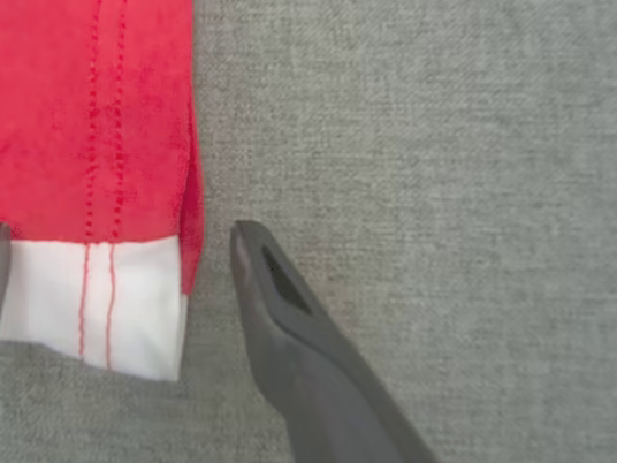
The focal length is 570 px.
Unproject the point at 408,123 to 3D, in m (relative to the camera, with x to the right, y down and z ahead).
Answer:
(0.018, -0.020, 0.113)

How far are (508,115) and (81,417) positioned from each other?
9.6 centimetres

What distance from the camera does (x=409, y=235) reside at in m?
0.109

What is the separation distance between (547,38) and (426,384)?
6.8cm

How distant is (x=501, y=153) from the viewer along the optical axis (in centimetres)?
11.4

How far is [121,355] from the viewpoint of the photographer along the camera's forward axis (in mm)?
102

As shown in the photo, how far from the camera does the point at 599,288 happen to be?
4.39 inches

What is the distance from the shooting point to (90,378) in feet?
0.338

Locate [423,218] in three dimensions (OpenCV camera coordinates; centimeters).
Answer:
(1.9, -0.3, 11.0)

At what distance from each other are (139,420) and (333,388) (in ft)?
0.150

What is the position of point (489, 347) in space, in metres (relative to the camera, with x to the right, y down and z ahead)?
(0.029, 0.019, 0.108)

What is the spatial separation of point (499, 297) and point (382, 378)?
0.024 meters

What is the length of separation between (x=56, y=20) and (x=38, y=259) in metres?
0.050

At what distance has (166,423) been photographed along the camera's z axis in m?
0.104

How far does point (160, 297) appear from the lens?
0.103 meters

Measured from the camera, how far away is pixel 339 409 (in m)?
0.074

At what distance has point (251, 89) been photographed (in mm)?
111
